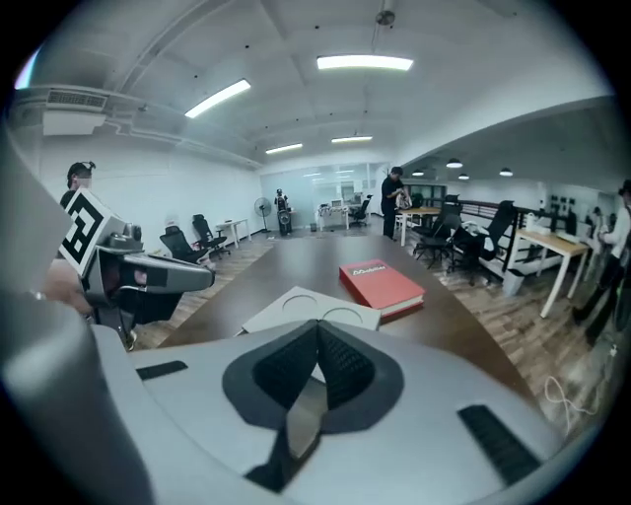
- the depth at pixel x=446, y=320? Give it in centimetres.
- about 27.4 centimetres
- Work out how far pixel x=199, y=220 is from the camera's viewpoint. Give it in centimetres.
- about 307.9 centimetres
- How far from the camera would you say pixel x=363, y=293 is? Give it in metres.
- about 0.371 metres
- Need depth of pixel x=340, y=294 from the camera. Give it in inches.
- about 17.4 inches
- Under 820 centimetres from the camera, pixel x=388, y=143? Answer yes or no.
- yes
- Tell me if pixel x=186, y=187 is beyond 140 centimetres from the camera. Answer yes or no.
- yes
